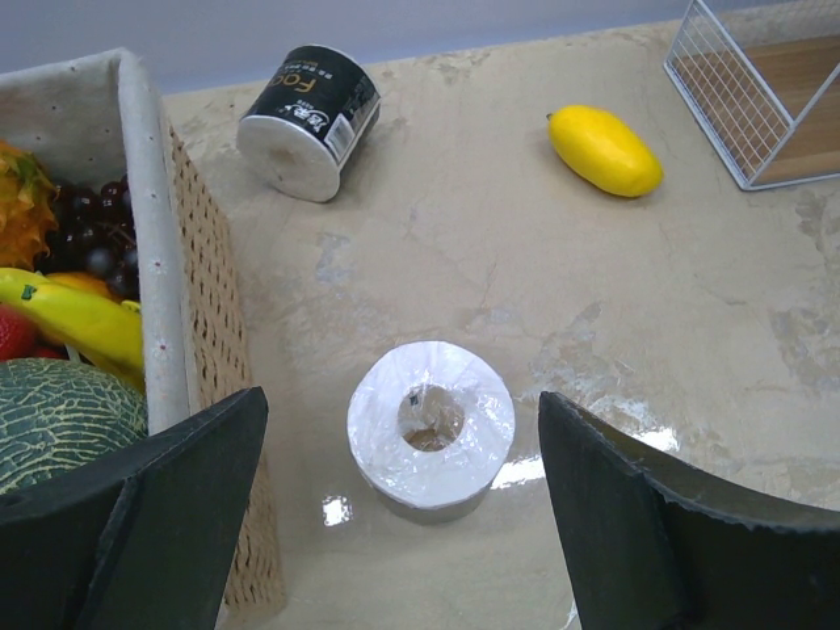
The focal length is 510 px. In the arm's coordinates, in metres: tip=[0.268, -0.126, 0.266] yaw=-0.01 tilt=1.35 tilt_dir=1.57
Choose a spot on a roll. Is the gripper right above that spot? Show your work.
Roll: at (429, 414)
Going straight down, the gripper lands at: (418, 496)
Gap right in the picture ≈ 0.007 m
Gap up in the picture ≈ 0.046 m
Picture right, in the arm's axes = (cos(yaw), sin(yaw)) = (cos(-0.01), sin(-0.01)) = (1.000, -0.010)
Picture up, in the arm's axes = (-sin(yaw), cos(yaw)) = (0.010, 1.000)
Move = gap right × picture right + gap up × picture up = 0.007 × (1.000, -0.010) + 0.046 × (0.010, 1.000) = (0.007, 0.046) m
Target = tip + move = (0.268, -0.126) + (0.007, 0.046) = (0.275, -0.080) m
Distance to move = √(0.007² + 0.046²) = 0.047 m
Lined up (within 0.02 m)? 0.047 ≥ 0.02, so no
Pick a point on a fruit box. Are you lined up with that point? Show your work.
Fruit box: at (88, 114)
Going straight down, the gripper lands at: (418, 496)
Gap right in the picture ≈ -0.232 m
Gap up in the picture ≈ 0.248 m
Picture right, in the arm's axes = (cos(yaw), sin(yaw)) = (cos(-0.01), sin(-0.01)) = (1.000, -0.010)
Picture up, in the arm's axes = (-sin(yaw), cos(yaw)) = (0.010, 1.000)
Move = gap right × picture right + gap up × picture up = -0.232 × (1.000, -0.010) + 0.248 × (0.010, 1.000) = (-0.230, 0.250) m
Target = tip + move = (0.268, -0.126) + (-0.230, 0.250) = (0.038, 0.124) m
Distance to move = √((-0.230)² + 0.250²) = 0.340 m
Lined up (within 0.02 m)? 0.340 ≥ 0.02, so no
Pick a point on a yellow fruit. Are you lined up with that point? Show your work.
Yellow fruit: at (599, 147)
Going straight down, the gripper lands at: (418, 496)
Gap right in the picture ≈ 0.162 m
Gap up in the picture ≈ 0.315 m
Picture right, in the arm's axes = (cos(yaw), sin(yaw)) = (cos(-0.01), sin(-0.01)) = (1.000, -0.010)
Picture up, in the arm's axes = (-sin(yaw), cos(yaw)) = (0.010, 1.000)
Move = gap right × picture right + gap up × picture up = 0.162 × (1.000, -0.010) + 0.315 × (0.010, 1.000) = (0.165, 0.313) m
Target = tip + move = (0.268, -0.126) + (0.165, 0.313) = (0.433, 0.187) m
Distance to move = √(0.165² + 0.313²) = 0.354 m
Lined up (within 0.02 m)? 0.354 ≥ 0.02, so no
